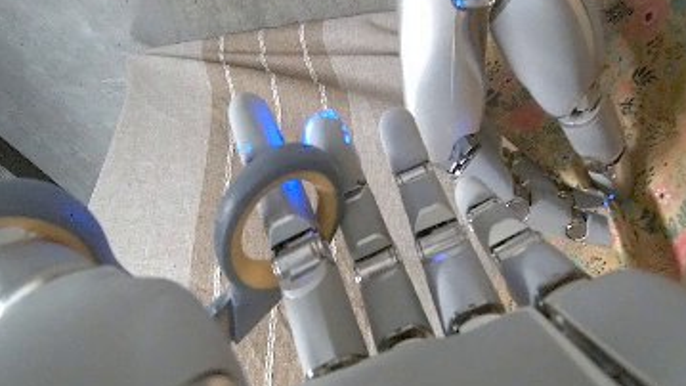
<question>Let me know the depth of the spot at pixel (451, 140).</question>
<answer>approximately 9.0 in</answer>
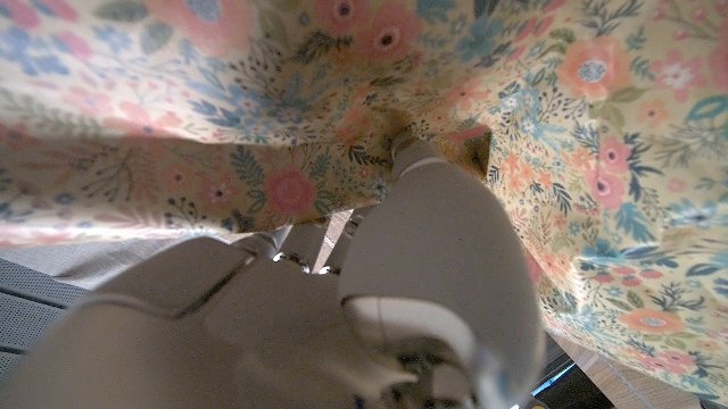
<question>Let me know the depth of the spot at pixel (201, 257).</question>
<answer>approximately 2.6 in</answer>
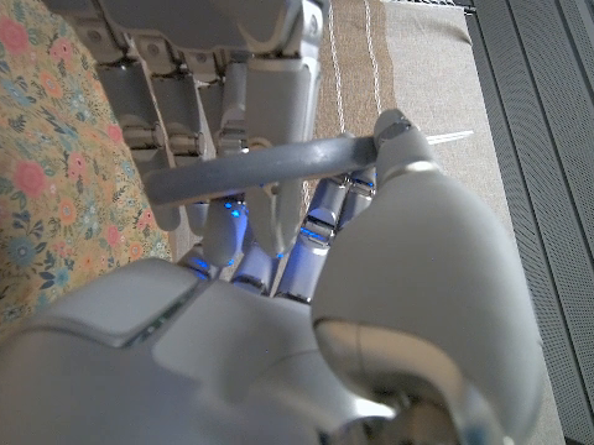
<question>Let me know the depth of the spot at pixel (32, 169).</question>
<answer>approximately 8.4 in</answer>
